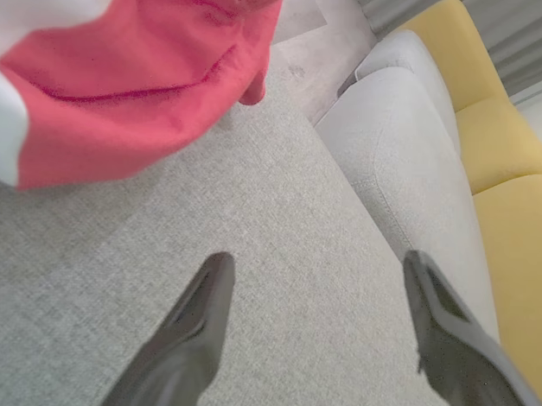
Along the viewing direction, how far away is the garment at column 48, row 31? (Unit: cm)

The depth is 11.1 cm.

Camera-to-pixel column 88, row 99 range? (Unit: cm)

It's roughly 13.5 cm from the lens.

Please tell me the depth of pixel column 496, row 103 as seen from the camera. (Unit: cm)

I'd estimate 241.3 cm.

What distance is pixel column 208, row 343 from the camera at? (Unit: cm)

Pixel column 208, row 343 sits about 8.1 cm away.

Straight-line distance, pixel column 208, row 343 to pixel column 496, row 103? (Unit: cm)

I get 276.5 cm.

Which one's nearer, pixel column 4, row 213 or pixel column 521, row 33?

Pixel column 4, row 213 is in front.

